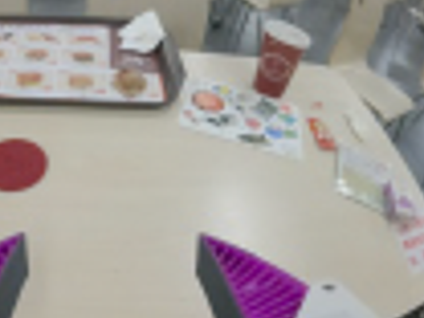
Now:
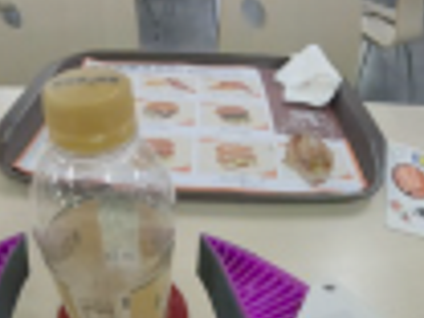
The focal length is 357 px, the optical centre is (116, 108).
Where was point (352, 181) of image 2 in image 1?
[156, 97]
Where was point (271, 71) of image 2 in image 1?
[116, 29]
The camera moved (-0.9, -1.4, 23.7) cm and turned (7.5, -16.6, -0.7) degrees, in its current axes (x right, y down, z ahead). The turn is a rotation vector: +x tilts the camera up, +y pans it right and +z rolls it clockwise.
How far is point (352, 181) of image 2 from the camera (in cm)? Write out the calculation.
In image 1: (156, 97)
Lens distortion: too large to triangulate
Depth by eye ~ 29.2 cm
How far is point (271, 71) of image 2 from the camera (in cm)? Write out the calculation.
In image 1: (116, 29)
Lens distortion: too large to triangulate
Depth by eye ~ 49.7 cm
